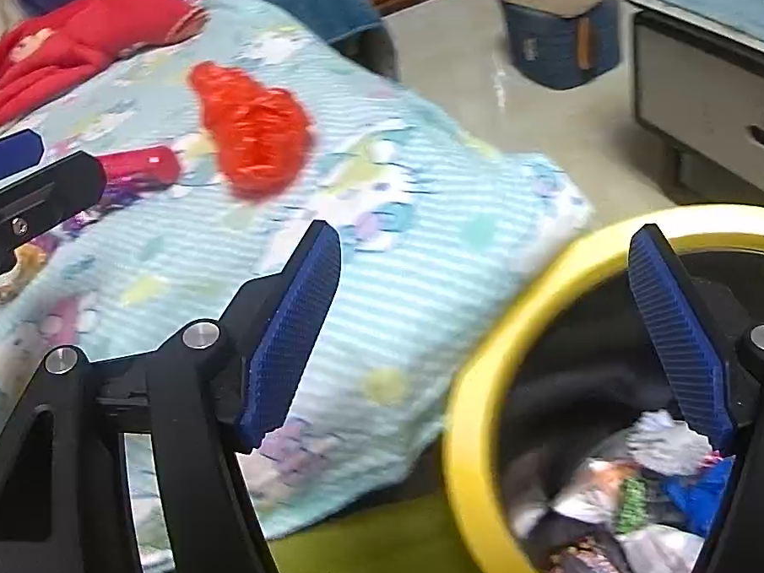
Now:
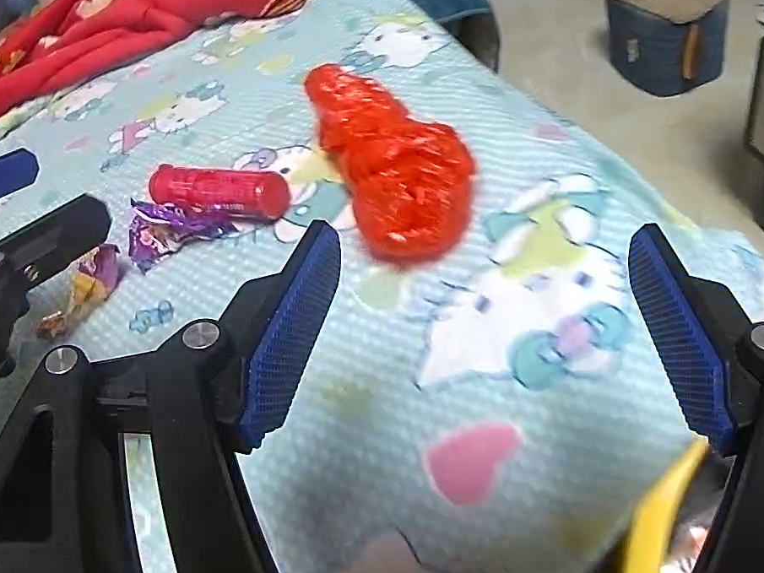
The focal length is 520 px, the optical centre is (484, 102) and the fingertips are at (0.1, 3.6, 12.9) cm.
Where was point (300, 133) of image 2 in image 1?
[192, 123]
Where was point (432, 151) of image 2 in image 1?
[270, 106]
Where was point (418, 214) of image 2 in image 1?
[260, 154]
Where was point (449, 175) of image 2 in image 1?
[283, 122]
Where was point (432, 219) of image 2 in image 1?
[271, 157]
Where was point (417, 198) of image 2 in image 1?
[260, 142]
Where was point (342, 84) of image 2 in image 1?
[215, 74]
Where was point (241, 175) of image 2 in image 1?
[141, 151]
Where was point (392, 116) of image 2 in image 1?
[249, 90]
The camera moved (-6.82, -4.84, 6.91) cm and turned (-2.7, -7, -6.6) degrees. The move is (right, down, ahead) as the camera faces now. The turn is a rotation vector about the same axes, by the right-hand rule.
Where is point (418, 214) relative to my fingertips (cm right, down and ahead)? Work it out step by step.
Match in image 1: (260, 154)
Lens distortion: significant, but it mostly cancels in the depth
Without the rotation = (260, 154) rotated by (2.7, 7, 6.6) degrees = (329, 106)
Shift in y = 106 − 214 = -108 px
Pixels from centre = 106 − 102 = 4 px
Depth = (focal length × move down − pixels from centre × move ahead) ÷ shift = (520 × (-4.84) − 4 × 6.91) ÷ (-108) = (-2516.8 − 27.64) ÷ (-108) = -2544.44 ÷ (-108) = 23.6 cm
Right of the camera ≈ -3.1 cm
Down from the camera ≈ 5.2 cm
From the fingertips = (right, down, depth) − fingertips = (-3.1, 5.2, 23.6) − (0.1, 3.6, 12.9) = (-3.2, 1.6, 10.7) cm
If I closed now, would that point be between the fingertips? no
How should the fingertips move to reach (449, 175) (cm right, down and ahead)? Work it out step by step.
Match in image 1: (283, 122)
Lens distortion: small
Without the rotation = (283, 122) rotated by (2.7, 7, 6.6) degrees = (353, 78)
Shift in y = 78 − 175 = -97 px
Pixels from centre = 78 − 102 = -24 px
Depth = (focal length × move down − pixels from centre × move ahead) ÷ shift = (520 × (-4.84) − (-24) × 6.91) ÷ (-97) = (-2516.8 − (-165.84)) ÷ (-97) = -2350.96 ÷ (-97) = 24.2 cm
Right of the camera = (x − centre x) × depth ÷ focal length = (449 − 484) × 24.2 ÷ 520 = -1.6 cm
Down from the camera = (y − centre y) × depth ÷ focal length = (175 − 102) × 24.2 ÷ 520 = 3.4 cm
From the fingertips = (right, down, depth) − fingertips = (-1.6, 3.4, 24.2) − (0.1, 3.6, 12.9) = (-1.7, -0.2, 11.3) cm
If I closed now, would that point be between the fingertips? no
